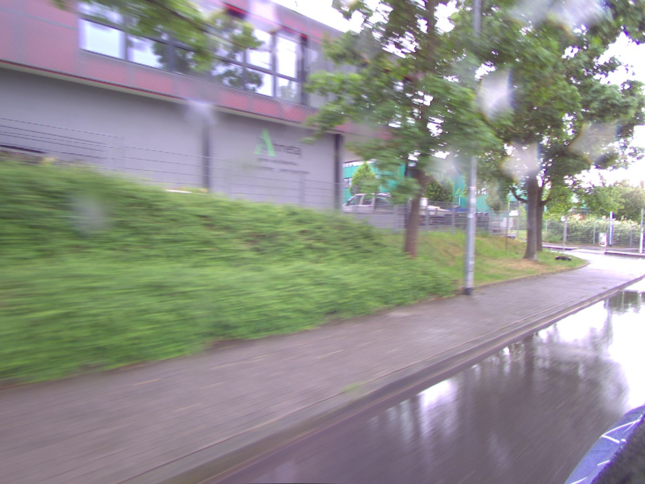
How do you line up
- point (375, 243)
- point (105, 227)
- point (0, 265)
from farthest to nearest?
point (375, 243)
point (105, 227)
point (0, 265)

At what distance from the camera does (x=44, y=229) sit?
16.4 ft

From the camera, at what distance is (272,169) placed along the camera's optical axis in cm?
1399

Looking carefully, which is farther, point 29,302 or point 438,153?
point 438,153

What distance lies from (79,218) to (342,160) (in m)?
12.0

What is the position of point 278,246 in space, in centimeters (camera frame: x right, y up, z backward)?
(-85, -9, -758)

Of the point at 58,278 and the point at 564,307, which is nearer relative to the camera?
the point at 58,278

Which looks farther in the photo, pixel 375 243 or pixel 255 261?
pixel 375 243

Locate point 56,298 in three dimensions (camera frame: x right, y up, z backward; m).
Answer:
(-2.59, -0.53, -3.72)

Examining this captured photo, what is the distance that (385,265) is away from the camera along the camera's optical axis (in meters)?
7.55

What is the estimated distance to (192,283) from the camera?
189 inches

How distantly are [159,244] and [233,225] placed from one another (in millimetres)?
1674

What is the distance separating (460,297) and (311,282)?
13.0 ft

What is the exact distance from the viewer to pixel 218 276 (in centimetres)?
523

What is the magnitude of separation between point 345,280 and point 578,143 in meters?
10.8

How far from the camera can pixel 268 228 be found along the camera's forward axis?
7.69m

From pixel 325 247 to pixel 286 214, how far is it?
3.55 ft

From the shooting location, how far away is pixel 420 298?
8.09 meters

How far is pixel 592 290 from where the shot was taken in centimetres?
1033

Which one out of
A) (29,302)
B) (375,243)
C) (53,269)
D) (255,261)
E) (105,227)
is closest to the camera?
(29,302)

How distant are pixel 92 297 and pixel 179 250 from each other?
6.64ft

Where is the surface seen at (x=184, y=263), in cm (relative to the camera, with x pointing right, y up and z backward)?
(-192, -29, -543)

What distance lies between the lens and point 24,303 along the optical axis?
3.56m
